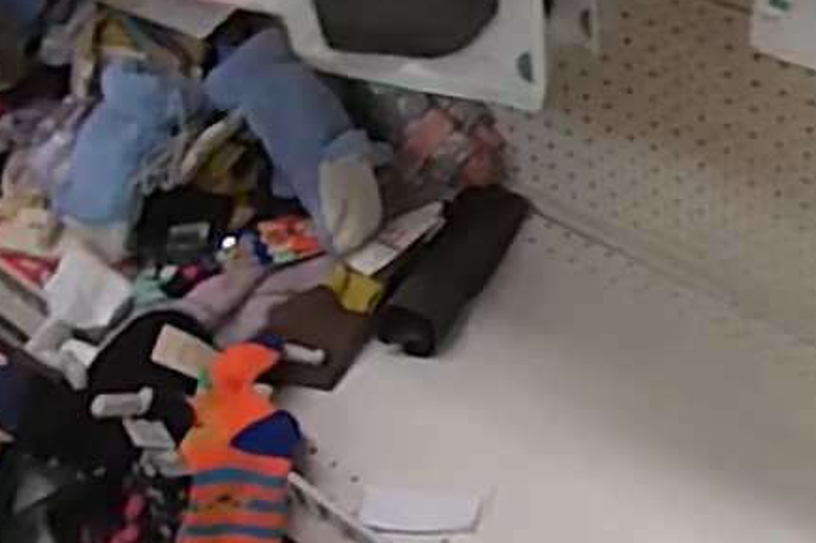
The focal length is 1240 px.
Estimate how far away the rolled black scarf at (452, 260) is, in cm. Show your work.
Endpoints: (508, 188), (395, 347)
True size ≈ 17.9 cm
Apparent size = √((508 - 395)² + (347 - 188)²) = 195 px
Distance = focal length × true size / apparent size = 1240 × 17.9 / 195 = 113.8 cm
